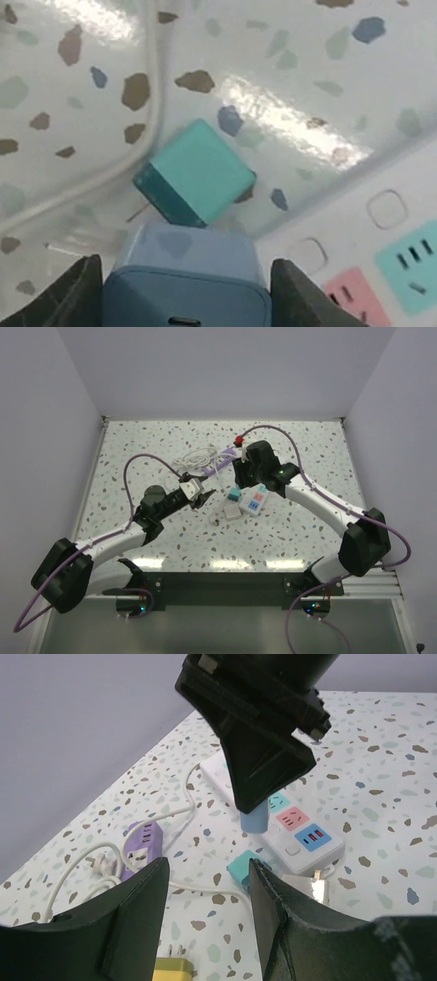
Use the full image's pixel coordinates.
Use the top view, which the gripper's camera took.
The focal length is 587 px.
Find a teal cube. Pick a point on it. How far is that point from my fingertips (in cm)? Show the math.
Where the fingertips would meet: pixel (187, 274), depth ≈ 14.9 cm
Teal cube: pixel (196, 173), depth ≈ 27.1 cm
Ahead = object depth - fingertip depth = 27.1 - 14.9 = 12.2 cm
Right of the fingertips ≈ 0.3 cm
Down from the fingertips ≈ -3.2 cm
Total distance = √(ahead² + right² + down²) = √(12.2² + 0.3² + (-3.2)²) = 12.6 cm
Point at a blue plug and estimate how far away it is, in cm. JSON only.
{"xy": [184, 321], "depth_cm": 14.4}
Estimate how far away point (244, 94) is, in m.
0.293
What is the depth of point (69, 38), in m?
0.297
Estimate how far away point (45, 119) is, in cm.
30.1
